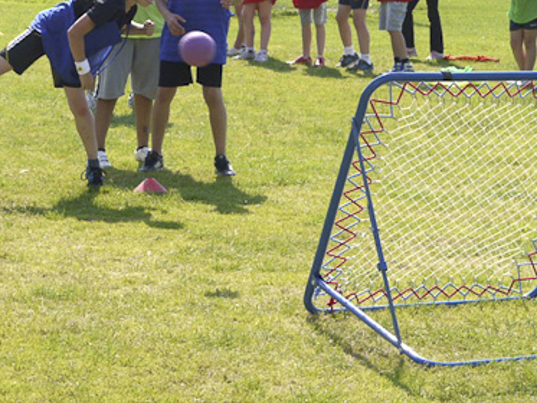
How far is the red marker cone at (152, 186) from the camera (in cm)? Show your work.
Edge pixels: (134, 189), (167, 190)
Actual size ~ 22.0 cm
Size in pixels = sqrt((167 - 134)**2 + (190 - 189)**2) = 33 px
Focal length ~ 1100 px
Depth = focal length * actual size / size in pixels = 1100 * 22.0 / 33 = 733.3 cm
